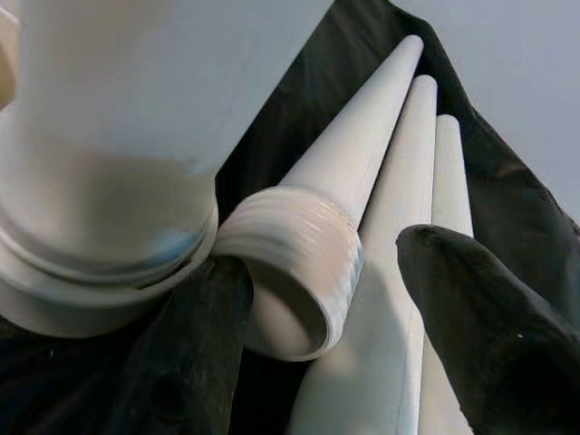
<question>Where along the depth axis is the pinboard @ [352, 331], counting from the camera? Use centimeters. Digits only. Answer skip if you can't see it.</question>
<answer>skip</answer>
<question>Give a pixel on a loose leg, and its distance along the optical axis in centimeters. Answer skip if you can't see it.</question>
<answer>[300, 272], 9cm</answer>
<question>Can you tell how far the spot at pixel [322, 317] is from the camera? Use centimeters. Digits only.</question>
<answer>10</answer>
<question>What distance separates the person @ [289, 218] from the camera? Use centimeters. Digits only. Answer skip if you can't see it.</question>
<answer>skip</answer>
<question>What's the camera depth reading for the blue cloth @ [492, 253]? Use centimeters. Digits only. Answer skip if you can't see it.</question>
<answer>skip</answer>
